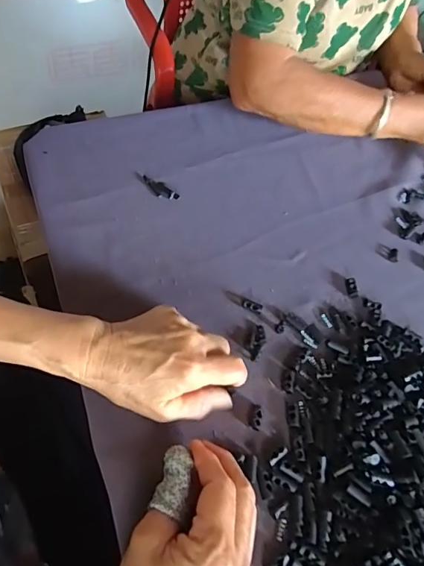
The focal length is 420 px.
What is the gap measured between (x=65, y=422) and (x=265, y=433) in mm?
212

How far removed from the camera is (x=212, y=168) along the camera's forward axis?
512 millimetres

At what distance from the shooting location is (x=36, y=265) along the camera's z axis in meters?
0.744

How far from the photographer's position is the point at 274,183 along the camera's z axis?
52.0cm

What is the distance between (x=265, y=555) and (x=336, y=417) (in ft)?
0.360

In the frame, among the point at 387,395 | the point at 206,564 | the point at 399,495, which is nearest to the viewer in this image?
the point at 206,564

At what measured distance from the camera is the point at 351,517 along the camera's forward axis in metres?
0.348

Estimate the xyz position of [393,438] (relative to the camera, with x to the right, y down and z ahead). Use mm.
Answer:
(132, 110, 366)

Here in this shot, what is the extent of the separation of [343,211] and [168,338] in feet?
0.968

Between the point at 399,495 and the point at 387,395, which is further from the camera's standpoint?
the point at 387,395

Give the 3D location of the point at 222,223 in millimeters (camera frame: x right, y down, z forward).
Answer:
(8, -72, 473)

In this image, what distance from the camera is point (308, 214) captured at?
1.661ft

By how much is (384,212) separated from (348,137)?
123 mm

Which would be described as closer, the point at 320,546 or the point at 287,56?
the point at 320,546

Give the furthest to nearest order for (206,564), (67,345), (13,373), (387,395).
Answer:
(13,373) → (387,395) → (67,345) → (206,564)

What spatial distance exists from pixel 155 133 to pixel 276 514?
0.415 meters

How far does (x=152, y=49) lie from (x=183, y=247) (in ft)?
1.351

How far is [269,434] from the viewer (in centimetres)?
36.9

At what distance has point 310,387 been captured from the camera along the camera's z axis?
15.40 inches

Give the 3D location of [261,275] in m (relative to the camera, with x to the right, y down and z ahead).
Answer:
(0.047, -0.014, 0.445)

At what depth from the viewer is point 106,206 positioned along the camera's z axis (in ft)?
1.481

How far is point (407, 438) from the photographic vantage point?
1.210 feet

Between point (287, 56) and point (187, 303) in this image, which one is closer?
point (187, 303)
